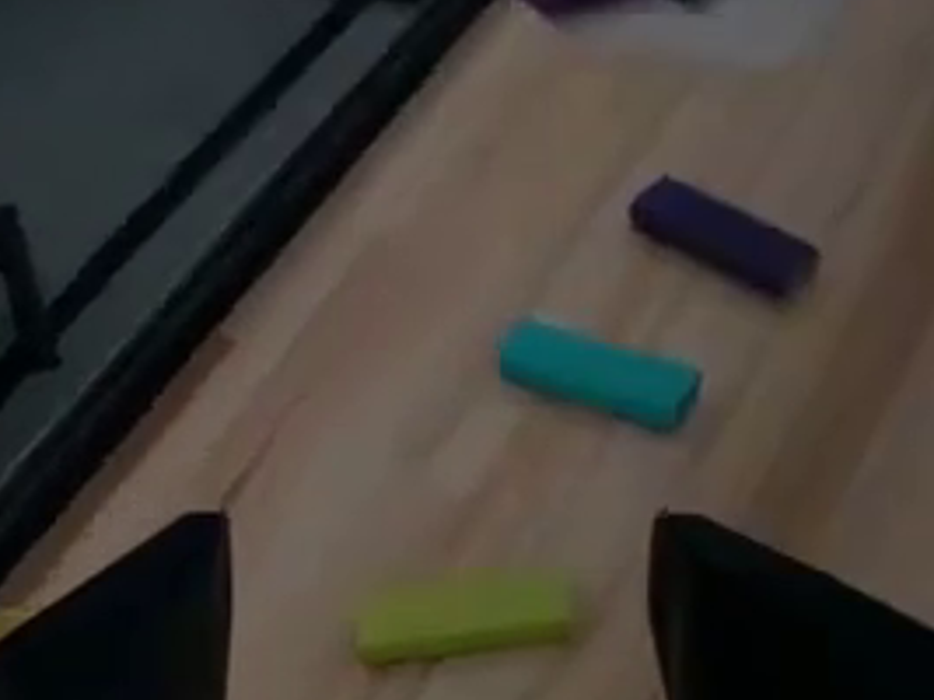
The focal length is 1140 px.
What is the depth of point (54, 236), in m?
1.971
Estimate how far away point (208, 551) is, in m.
0.096
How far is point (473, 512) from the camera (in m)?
0.423
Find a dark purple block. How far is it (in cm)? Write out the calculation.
Location: (676, 218)
Endpoints: (642, 197), (805, 278)
Size in pixels = √((805 − 642)² + (278 − 197)²) = 182 px
Physical size ≈ 7.6 cm
Depth = focal length × physical size ÷ size in pixels = 1140 × 7.6 ÷ 182 = 47.6 cm
